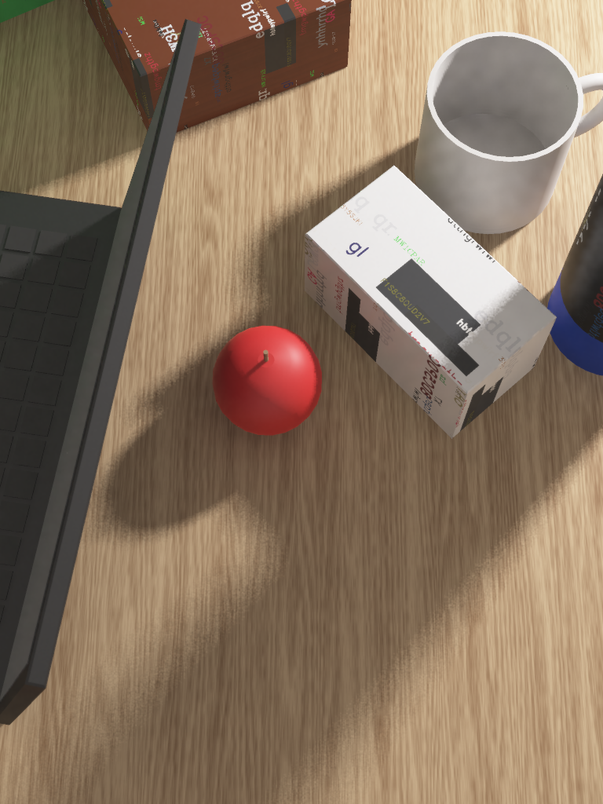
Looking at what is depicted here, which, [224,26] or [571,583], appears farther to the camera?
[224,26]

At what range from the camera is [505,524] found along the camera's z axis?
2.207 ft

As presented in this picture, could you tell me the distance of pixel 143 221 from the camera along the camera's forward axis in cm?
52.3

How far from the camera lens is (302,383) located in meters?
0.65

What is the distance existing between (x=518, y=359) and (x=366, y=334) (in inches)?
3.55

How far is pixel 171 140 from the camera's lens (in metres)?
0.54

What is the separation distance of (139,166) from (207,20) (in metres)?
0.14

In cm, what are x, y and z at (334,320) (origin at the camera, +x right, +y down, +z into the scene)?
(2.0, -4.9, 71.9)

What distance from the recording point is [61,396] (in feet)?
2.26

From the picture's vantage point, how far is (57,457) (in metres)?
0.67

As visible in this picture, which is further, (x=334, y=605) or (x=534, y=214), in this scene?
(x=534, y=214)

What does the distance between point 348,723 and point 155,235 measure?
31.6 cm

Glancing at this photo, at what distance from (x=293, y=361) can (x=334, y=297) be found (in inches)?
2.47

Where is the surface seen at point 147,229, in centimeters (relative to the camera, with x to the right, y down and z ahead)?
(-6.7, -7.5, 52.2)

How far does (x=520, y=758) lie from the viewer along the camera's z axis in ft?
2.05

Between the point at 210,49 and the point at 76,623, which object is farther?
the point at 210,49

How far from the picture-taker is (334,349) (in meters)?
0.71

